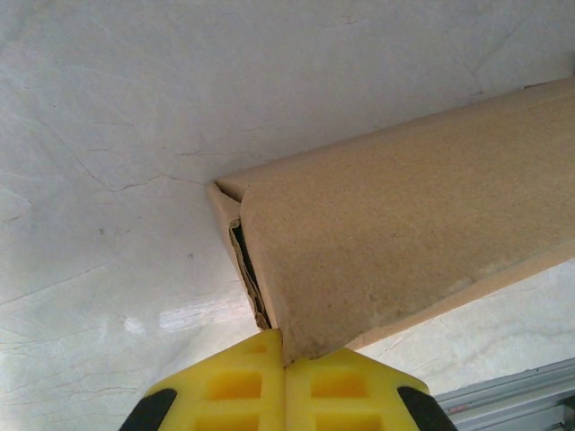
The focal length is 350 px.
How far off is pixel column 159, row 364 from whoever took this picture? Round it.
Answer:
26cm
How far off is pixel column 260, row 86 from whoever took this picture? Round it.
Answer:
24cm
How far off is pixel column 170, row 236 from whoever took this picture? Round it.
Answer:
25cm
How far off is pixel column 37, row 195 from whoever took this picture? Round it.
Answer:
22cm
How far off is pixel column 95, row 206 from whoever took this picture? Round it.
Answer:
23cm
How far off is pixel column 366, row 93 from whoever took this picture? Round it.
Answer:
26cm
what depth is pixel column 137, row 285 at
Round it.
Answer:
25cm
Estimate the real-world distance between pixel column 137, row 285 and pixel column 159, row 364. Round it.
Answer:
6cm
